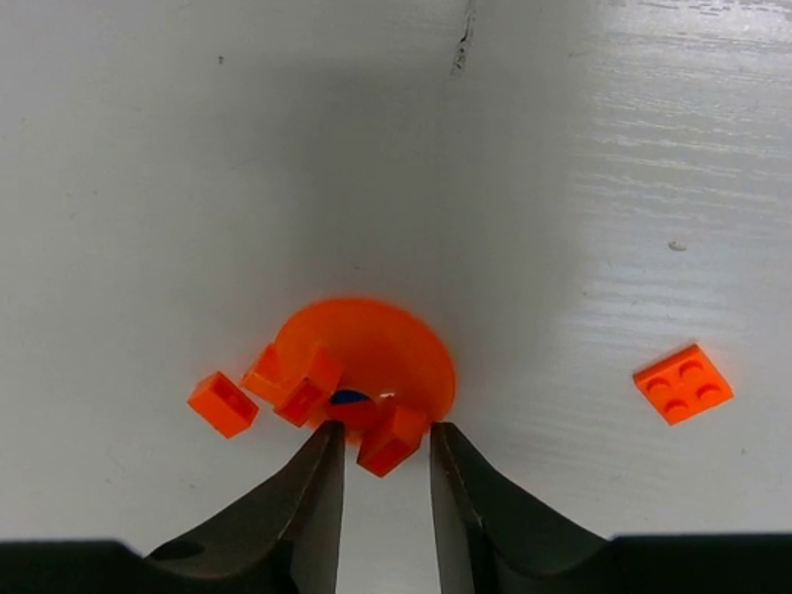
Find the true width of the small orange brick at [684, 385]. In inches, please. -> 0.6
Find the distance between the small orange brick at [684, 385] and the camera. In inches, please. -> 5.4
